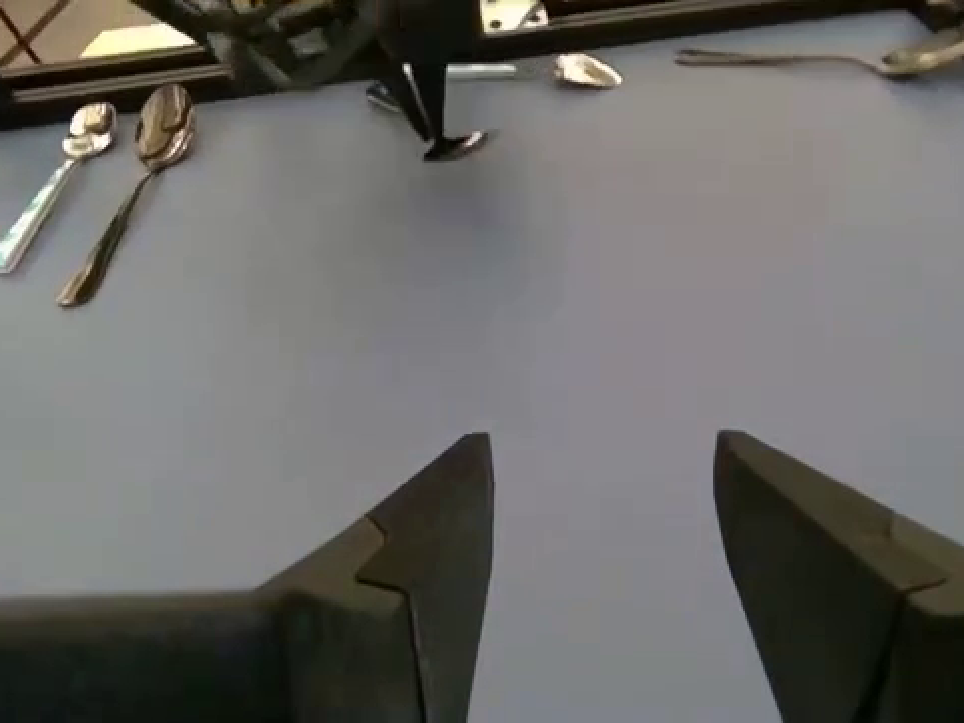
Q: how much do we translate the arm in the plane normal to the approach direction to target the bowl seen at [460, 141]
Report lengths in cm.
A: Left: 6.0 cm / up: 3.9 cm.
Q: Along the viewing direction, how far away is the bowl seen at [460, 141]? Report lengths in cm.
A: About 43.2 cm.
